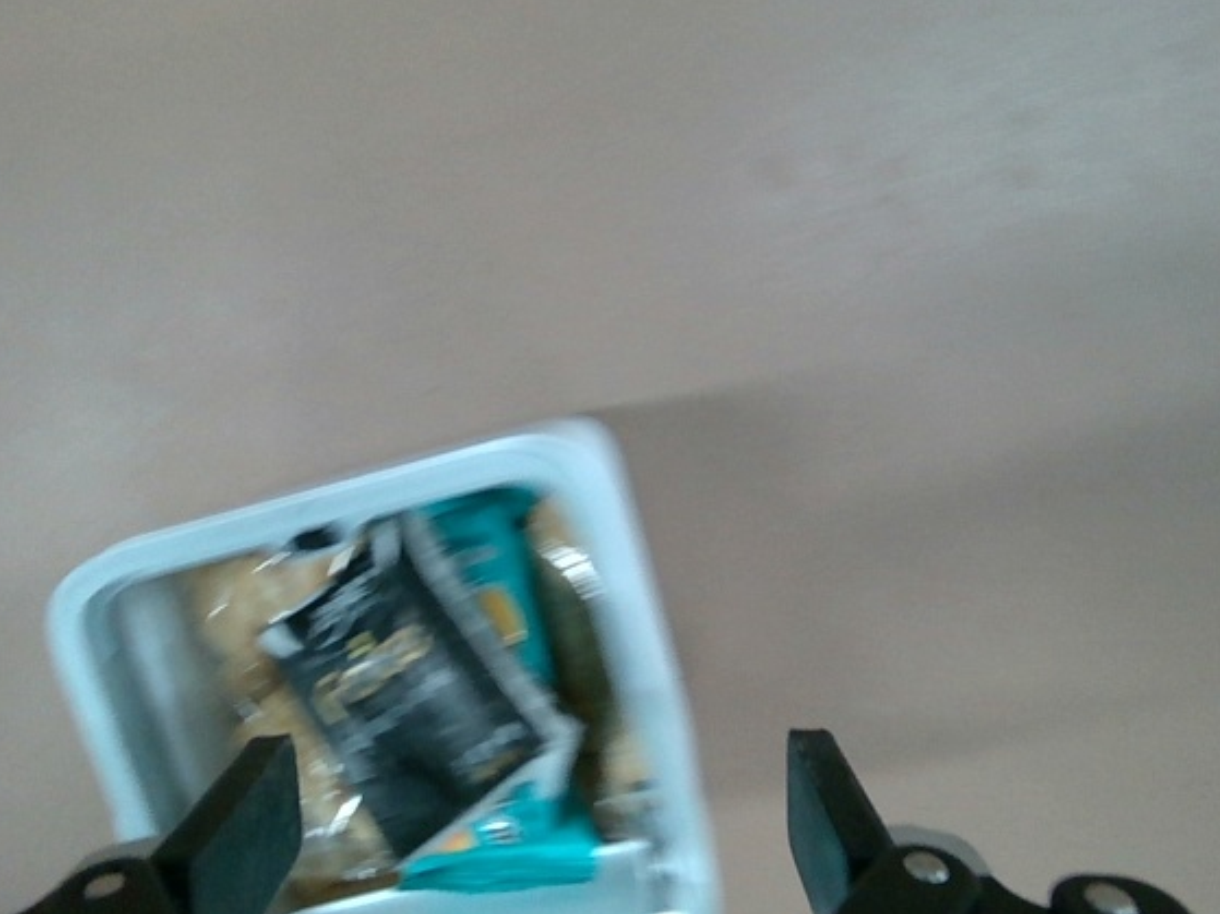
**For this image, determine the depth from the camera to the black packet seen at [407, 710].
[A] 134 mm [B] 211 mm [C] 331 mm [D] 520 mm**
B

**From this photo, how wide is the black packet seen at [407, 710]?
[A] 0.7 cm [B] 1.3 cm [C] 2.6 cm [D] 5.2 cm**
D

